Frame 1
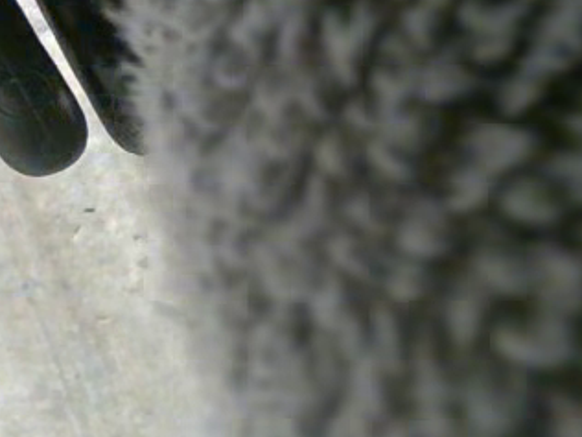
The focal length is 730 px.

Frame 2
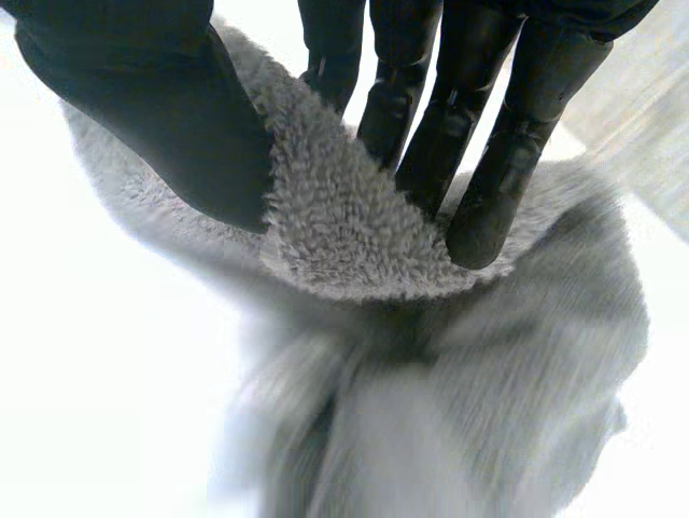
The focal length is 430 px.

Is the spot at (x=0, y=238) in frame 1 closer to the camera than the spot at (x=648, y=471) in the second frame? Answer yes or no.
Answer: No
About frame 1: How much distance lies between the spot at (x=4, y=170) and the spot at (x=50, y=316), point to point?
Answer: Approximately 6.0 inches
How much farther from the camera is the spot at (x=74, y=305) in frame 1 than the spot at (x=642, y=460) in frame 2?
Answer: 16.9 inches
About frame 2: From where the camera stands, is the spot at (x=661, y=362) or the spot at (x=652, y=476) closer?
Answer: The spot at (x=652, y=476)
